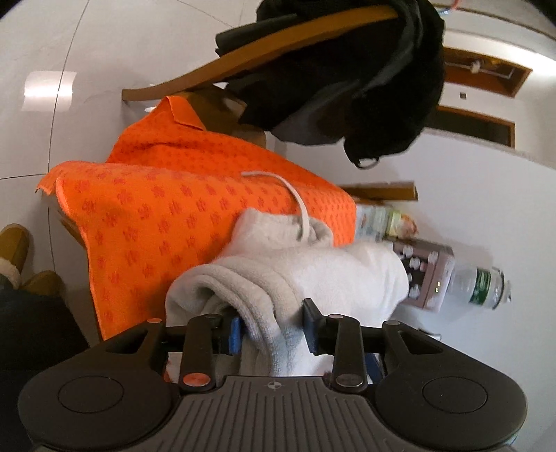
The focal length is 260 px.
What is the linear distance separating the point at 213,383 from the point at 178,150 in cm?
53.9

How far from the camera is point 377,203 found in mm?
871

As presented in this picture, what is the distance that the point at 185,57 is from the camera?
0.83 meters

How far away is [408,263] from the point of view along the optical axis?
40.39 inches

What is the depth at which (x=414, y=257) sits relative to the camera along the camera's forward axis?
1.01 metres

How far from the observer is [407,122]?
0.42 metres

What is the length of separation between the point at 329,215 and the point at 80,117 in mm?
806

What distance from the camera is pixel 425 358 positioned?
0.213 feet

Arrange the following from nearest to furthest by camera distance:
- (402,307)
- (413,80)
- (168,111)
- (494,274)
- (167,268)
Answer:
(167,268) < (413,80) < (168,111) < (494,274) < (402,307)

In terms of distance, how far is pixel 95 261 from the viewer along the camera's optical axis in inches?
5.58

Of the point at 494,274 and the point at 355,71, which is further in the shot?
the point at 494,274

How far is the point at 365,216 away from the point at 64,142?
3.095 feet

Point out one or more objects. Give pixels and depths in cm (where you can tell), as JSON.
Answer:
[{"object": "patterned box", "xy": [424, 278], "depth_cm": 99.5}, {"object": "water bottle", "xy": [486, 285]}, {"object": "orange mat", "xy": [156, 209], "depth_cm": 16.9}, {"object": "folded white fleece garment", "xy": [288, 275], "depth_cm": 14.3}]

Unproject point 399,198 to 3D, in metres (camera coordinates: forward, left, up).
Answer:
(0.787, -0.413, 0.151)

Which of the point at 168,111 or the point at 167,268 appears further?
the point at 168,111

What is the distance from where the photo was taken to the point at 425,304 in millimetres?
1005

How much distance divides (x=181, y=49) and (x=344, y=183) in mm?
1051

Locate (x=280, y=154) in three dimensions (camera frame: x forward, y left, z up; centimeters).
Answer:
(153.4, -3.4, 54.9)
